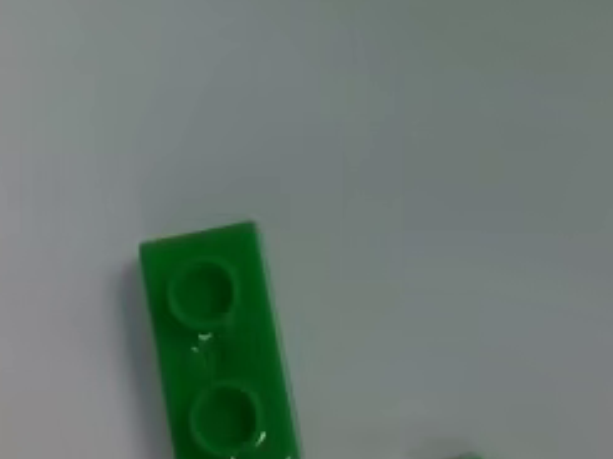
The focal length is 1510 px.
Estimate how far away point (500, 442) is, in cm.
20.0
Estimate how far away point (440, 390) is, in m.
0.202
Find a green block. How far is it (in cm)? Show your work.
Location: (207, 289)
Edges: (160, 367), (278, 346)
Size in pixels = √((278 - 160)² + (367 - 346)²) = 120 px
Real size ≈ 1.6 cm
Distance from the camera = focal length × real size / size in pixels = 1510 × 1.6 / 120 = 20.1 cm
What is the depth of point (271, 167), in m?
0.210
